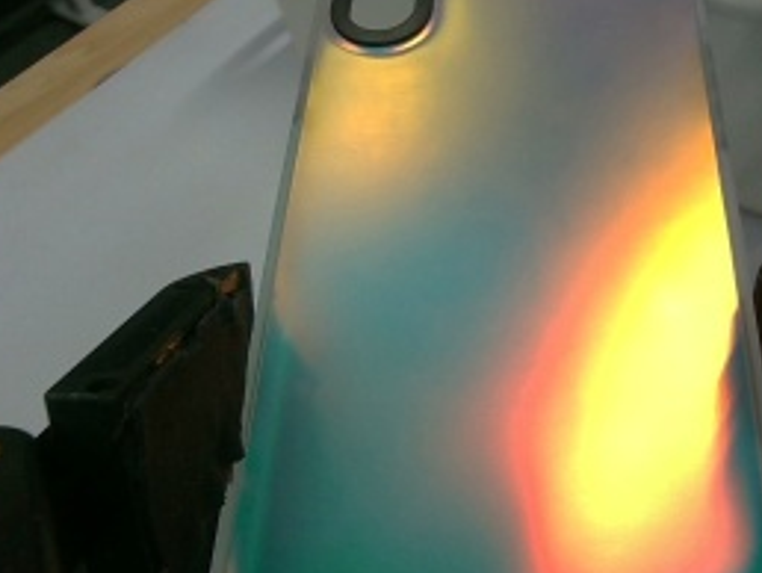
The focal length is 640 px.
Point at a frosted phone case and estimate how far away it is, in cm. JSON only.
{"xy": [506, 479], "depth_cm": 7.8}
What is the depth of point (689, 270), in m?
0.087
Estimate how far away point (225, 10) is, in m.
0.411
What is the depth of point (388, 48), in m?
0.103
